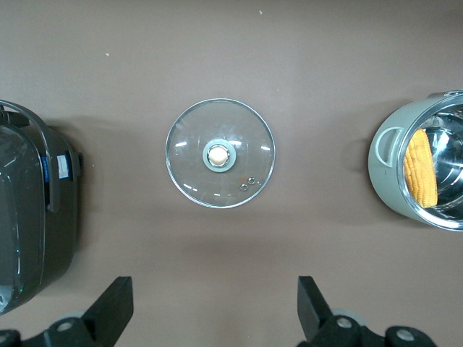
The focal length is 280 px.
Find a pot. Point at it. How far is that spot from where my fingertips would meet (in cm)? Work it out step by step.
Where the fingertips would meet: pixel (216, 282), depth ~ 16.4 cm
Pot: pixel (387, 173), depth ~ 50.6 cm
Ahead = object depth - fingertip depth = 50.6 - 16.4 = 34.2 cm
Right of the fingertips ~ 28.9 cm
Down from the fingertips ~ -6.7 cm
Distance = sqrt(ahead**2 + right**2 + down**2) = sqrt(34.2**2 + 28.9**2 + (-6.7)**2) = 45.3 cm
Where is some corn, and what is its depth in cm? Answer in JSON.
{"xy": [419, 167], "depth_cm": 51.8}
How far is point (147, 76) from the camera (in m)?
0.602
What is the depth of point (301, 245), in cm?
62.9
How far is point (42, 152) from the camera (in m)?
0.489
